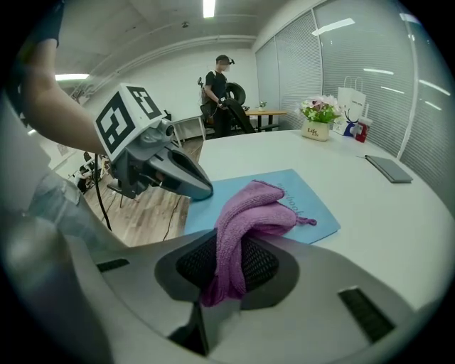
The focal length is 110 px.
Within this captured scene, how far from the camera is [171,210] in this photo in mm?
1241

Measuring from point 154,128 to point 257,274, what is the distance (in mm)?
211

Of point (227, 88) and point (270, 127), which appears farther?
point (270, 127)

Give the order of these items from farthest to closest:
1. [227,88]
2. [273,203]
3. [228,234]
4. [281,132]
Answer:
[227,88] → [281,132] → [273,203] → [228,234]

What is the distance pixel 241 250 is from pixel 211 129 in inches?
150.07

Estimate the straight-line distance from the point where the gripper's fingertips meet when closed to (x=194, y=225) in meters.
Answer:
0.060

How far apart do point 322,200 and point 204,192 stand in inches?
7.98

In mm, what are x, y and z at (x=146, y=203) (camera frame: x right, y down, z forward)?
(-1246, 381, 1352)

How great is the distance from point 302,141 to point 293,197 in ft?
1.107

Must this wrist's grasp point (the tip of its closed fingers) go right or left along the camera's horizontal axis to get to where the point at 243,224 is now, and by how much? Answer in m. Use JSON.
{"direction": "right", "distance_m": 0.020}

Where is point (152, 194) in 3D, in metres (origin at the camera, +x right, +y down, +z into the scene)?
(-1.240, 0.261, 1.511)

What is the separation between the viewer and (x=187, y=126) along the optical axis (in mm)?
3179

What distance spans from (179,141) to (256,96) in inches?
113.62

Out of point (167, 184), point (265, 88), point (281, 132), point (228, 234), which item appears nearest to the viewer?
point (228, 234)

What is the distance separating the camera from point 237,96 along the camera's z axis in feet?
2.120

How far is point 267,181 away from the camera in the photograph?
0.198m

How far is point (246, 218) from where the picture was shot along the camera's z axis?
0.299 feet

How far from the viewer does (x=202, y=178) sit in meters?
0.179

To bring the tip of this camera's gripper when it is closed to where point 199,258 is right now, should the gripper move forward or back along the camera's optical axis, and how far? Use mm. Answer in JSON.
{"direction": "back", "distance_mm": 36}

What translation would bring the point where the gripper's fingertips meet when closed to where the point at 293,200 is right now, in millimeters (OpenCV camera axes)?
(109, -18, 48)

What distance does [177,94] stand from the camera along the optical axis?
8.430 feet

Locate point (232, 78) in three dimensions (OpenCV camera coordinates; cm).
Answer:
(8.5, -296.0, 249.8)

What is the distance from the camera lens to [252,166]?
0.863ft

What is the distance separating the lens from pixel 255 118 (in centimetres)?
286.3

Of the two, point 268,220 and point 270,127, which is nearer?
point 268,220

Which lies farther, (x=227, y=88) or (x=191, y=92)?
(x=191, y=92)

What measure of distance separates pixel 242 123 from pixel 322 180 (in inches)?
23.69
